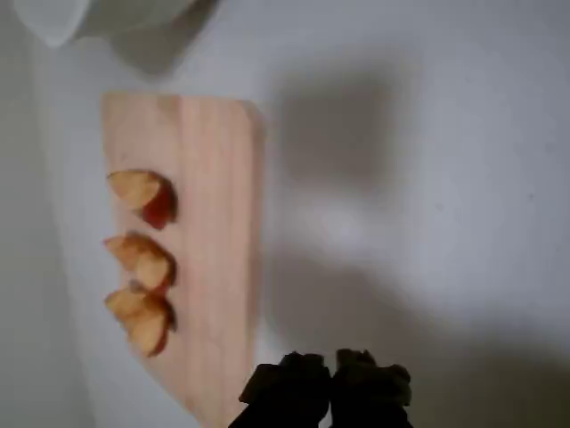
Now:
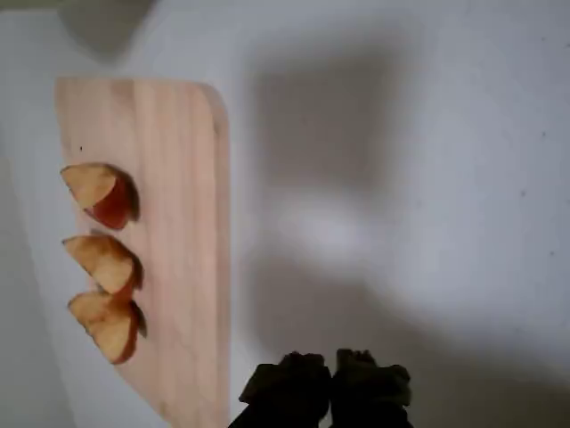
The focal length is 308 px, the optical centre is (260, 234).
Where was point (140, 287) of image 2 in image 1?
[174, 284]
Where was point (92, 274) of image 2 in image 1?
[132, 271]
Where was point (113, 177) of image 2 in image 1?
[156, 183]
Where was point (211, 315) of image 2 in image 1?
[241, 309]
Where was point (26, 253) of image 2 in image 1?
[59, 255]
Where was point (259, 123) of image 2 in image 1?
[293, 135]
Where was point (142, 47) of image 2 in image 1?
[187, 68]
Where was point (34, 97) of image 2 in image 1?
[79, 110]
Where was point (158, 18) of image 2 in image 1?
[203, 43]
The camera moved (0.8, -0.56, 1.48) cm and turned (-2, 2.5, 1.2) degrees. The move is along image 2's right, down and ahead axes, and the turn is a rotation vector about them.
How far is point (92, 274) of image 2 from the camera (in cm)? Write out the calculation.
In image 1: (132, 271)
Lens distortion: small
Without the rotation = (132, 271) rotated by (2, -2.5, -1.2) degrees = (117, 264)
Shift in x = 117 - 92 = 25 px
Pixels from centre = 117 - 260 = -143 px
Depth = (focal length × move right - pixels from centre × move ahead) / shift = (308 × 0.8 - (-143) × 1.48) / 25 = (246.4 - (-211.64)) / 25 = 458.04 / 25 = 18.3 cm
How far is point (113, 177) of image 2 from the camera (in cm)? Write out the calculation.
In image 1: (156, 183)
Lens distortion: small
Without the rotation = (156, 183) rotated by (2, -2.5, -1.2) degrees = (139, 173)
Shift in x = 139 - 113 = 26 px
Pixels from centre = 139 - 260 = -121 px
Depth = (focal length × move right - pixels from centre × move ahead) / shift = (308 × 0.8 - (-121) × 1.48) / 26 = (246.4 - (-179.08)) / 26 = 425.48 / 26 = 16.4 cm
